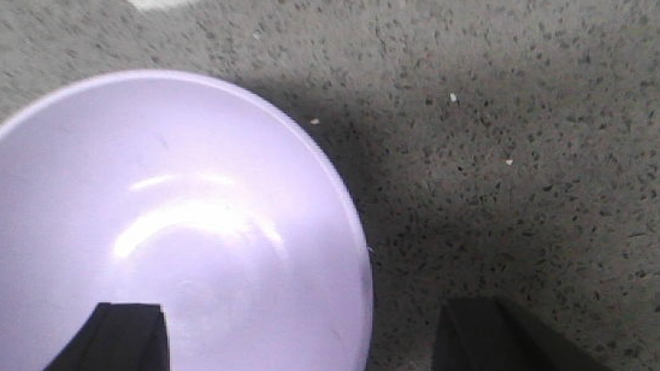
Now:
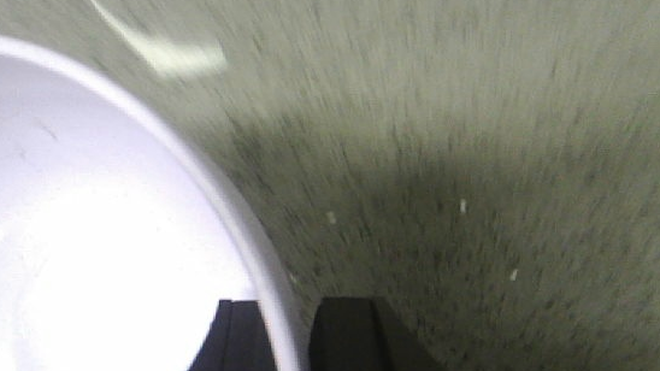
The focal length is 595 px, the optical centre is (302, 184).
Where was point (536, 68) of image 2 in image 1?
out of view
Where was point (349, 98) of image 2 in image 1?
[330, 0]
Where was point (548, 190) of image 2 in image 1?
[542, 73]
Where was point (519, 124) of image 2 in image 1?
[509, 8]
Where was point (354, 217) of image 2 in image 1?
[343, 121]
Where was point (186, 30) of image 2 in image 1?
out of view
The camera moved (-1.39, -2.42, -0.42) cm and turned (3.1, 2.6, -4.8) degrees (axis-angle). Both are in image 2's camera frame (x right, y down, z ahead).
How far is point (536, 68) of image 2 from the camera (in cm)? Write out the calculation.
In image 1: out of view, so can't triangulate
Depth by eye ≈ 24.4 cm
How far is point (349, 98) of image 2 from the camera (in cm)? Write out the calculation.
In image 1: (330, 0)
Lens distortion: small
Corrected for the turn = (330, 0) rotated by (-3.1, -2.6, 4.8) degrees = (316, 37)
Disparity in y = 37 - 98 = -61 px
Pixels from centre = 37 - 184 = -147 px
Depth = (focal length · move down - pixels from centre · move ahead) / disparity = (595 · (-2.42) - (-147) · (-0.42)) / (-61) = (-1439.9 - 61.74) / (-61) = -1501.64 / (-61) = 24.6 cm
